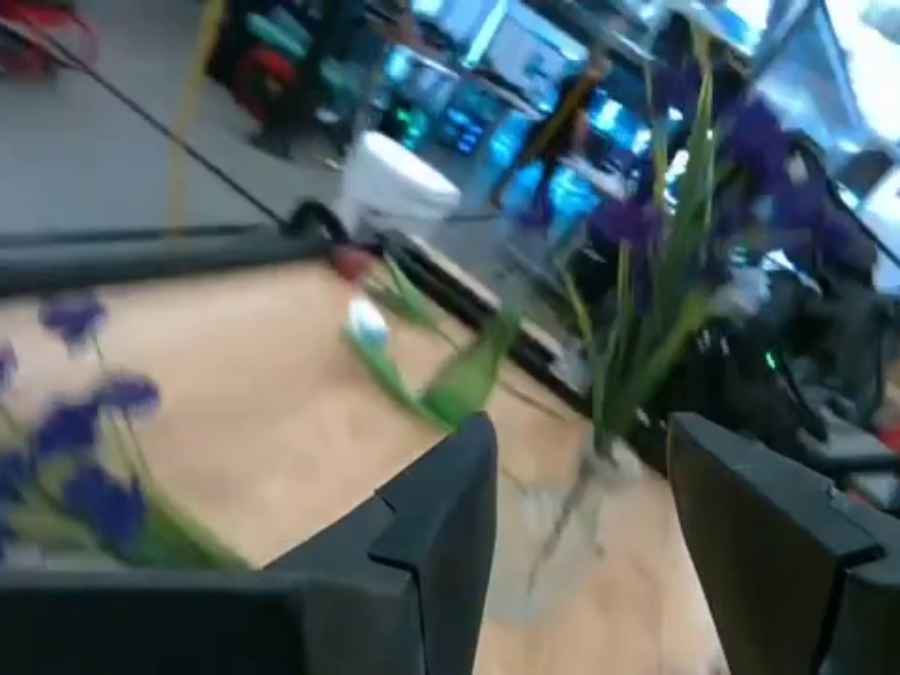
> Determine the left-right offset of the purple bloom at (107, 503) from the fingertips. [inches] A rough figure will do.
From here, 8 inches left.
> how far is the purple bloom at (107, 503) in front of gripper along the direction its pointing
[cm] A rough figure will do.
The purple bloom at (107, 503): 13 centimetres.
